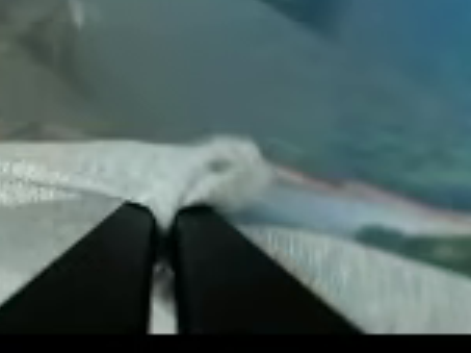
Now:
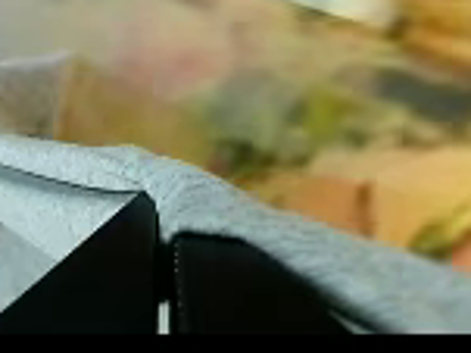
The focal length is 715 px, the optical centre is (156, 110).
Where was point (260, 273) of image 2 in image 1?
on the gripper
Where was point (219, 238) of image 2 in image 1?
on the gripper
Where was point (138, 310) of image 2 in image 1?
on the gripper
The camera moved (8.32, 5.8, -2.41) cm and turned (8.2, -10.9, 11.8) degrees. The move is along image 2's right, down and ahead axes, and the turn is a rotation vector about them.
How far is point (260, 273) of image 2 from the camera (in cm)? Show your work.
Match in image 1: it moves with the camera, so can't triangulate
Depth ≈ 14.1 cm
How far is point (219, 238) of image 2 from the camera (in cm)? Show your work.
Match in image 1: it moves with the camera, so can't triangulate
Depth ≈ 15.9 cm
